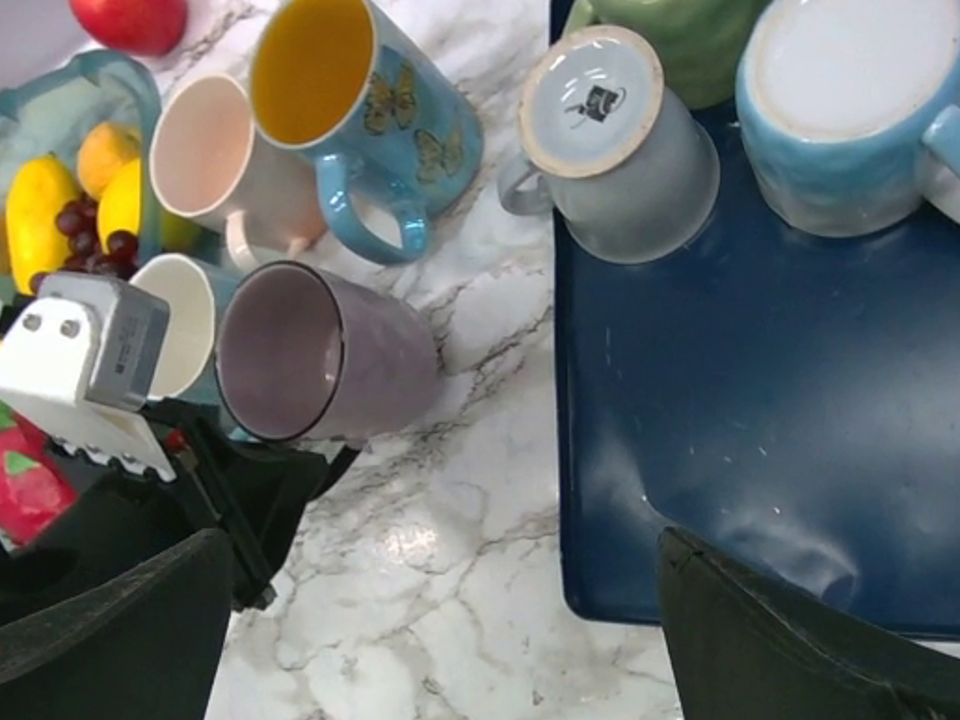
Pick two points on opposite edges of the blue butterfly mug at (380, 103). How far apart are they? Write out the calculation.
Physical span ≈ 8.2 cm
Edge pixels: (313, 167), (426, 60)
Span in the image = √((426 − 313)² + (167 − 60)²) = 156 px
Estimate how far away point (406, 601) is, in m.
0.453
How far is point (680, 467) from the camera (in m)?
0.378
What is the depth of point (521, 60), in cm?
43.7
